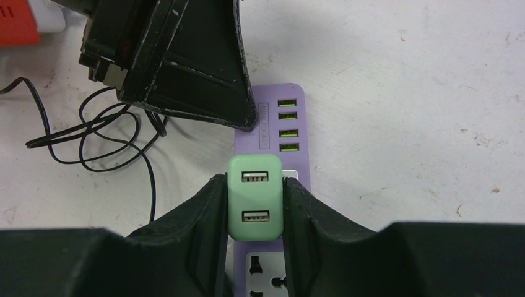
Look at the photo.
If you measured from the camera, would the purple power strip or the plug located at column 255, row 225 be closer? Answer in a sentence.
The plug sits closer.
What width must the gripper clear to close on the plug located at column 255, row 225? Tell me briefly.
The plug located at column 255, row 225: about 2.4 cm.
Any idea how far the purple power strip located at column 259, row 142 is from the plug located at column 255, row 225? Tell me briefly.
Just about 7.0 cm.
How long is the plug located at column 255, row 225 please? Tell me briefly.
Approximately 3.9 cm.
